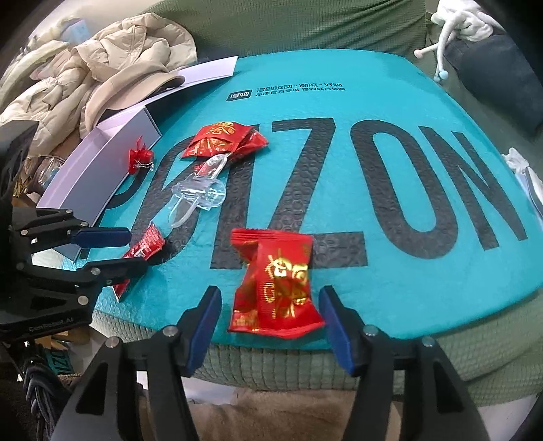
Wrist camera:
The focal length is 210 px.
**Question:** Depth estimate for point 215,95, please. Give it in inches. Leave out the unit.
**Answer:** 11.7

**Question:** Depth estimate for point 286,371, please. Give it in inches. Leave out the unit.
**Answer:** 4.6

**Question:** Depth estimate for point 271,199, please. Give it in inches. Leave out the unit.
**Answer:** 6.6

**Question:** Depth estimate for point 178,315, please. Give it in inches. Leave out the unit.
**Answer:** 5.3

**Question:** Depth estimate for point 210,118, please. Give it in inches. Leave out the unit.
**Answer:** 10.1

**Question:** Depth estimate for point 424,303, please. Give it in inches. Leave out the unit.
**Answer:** 4.2

